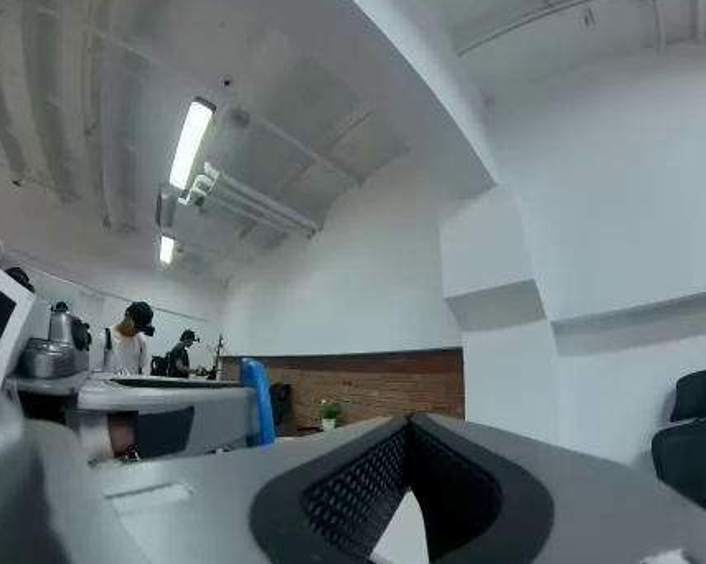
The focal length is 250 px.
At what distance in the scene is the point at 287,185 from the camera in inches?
108.05

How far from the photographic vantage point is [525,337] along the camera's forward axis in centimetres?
85.6

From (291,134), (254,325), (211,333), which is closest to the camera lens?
(291,134)

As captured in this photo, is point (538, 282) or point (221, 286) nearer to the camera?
point (538, 282)

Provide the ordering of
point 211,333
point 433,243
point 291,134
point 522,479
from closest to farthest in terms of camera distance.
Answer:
point 522,479 < point 433,243 < point 291,134 < point 211,333

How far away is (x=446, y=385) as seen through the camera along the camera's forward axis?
1.280m

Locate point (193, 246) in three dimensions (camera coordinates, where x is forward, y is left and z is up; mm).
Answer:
(4474, 2977, 660)

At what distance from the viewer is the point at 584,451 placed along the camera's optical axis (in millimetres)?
622

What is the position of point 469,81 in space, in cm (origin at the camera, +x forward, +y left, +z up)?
(135.4, -72.9, 143.4)

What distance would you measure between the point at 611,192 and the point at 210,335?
6572 mm

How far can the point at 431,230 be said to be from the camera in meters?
1.543

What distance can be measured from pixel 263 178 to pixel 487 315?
9.290 ft

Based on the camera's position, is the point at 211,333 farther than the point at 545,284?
Yes

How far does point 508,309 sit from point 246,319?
397.0cm

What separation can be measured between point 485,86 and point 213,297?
6.184 m

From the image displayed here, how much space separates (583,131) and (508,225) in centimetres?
79.8

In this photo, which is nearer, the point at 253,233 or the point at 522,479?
the point at 522,479

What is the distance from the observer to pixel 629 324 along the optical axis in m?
0.630

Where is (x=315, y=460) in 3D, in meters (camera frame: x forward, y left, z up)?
(0.067, 0.014, -0.053)

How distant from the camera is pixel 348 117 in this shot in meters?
1.958

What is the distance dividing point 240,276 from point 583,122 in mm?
5672

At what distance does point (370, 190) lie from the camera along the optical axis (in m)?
2.291

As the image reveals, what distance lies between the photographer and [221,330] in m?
5.383
